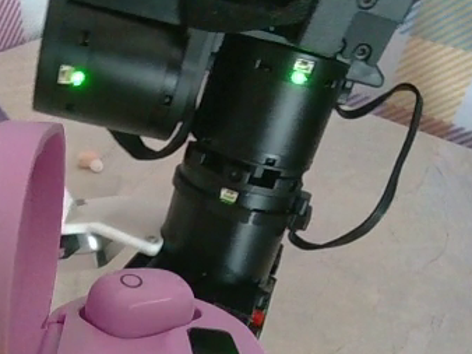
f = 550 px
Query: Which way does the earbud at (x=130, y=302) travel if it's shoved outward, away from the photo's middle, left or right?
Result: Left
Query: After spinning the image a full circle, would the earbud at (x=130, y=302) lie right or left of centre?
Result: Left
